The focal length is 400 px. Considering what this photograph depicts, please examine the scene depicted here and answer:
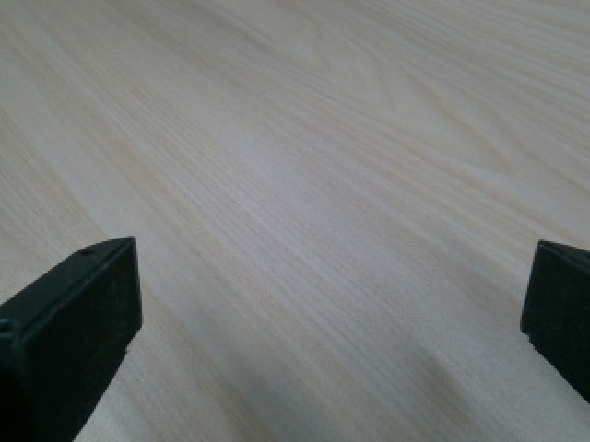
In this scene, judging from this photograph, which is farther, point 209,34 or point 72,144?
point 209,34

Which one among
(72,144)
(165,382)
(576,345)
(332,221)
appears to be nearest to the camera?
(576,345)

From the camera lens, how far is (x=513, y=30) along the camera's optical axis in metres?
0.21

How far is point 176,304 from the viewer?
0.13m

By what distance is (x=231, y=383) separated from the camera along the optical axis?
119mm

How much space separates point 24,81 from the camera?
0.19 metres

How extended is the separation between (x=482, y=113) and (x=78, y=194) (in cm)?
17.5

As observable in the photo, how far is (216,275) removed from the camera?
5.44 inches

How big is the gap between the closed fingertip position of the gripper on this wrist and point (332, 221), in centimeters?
3.8

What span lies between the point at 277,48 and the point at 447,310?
0.15m

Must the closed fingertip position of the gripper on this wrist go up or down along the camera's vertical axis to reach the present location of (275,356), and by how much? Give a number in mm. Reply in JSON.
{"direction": "down", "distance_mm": 35}

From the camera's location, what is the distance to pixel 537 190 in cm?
15.6

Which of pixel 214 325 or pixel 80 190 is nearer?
pixel 214 325

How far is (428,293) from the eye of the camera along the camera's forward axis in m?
0.13

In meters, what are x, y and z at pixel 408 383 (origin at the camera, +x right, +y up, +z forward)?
(0.034, -0.048, 0.119)

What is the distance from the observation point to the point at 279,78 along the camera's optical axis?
193mm

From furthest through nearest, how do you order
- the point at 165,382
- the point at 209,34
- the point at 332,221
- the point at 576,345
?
the point at 209,34 > the point at 332,221 > the point at 165,382 > the point at 576,345

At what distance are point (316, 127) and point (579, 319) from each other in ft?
0.41

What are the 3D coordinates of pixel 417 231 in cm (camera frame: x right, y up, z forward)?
(4.5, -0.4, 14.7)

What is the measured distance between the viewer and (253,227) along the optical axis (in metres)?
0.15

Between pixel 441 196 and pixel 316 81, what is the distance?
3.23 inches

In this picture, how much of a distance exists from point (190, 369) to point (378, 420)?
0.188 feet

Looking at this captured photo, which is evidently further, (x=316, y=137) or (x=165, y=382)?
(x=316, y=137)

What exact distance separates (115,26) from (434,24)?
17.4 centimetres

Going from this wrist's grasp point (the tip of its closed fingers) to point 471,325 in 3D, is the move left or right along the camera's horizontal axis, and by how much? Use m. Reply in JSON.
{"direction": "right", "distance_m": 0.049}

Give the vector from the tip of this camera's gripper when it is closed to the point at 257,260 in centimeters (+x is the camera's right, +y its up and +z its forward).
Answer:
(-2.1, -0.7, 2.9)

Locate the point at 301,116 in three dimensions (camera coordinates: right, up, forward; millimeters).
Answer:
(3, 47, 179)
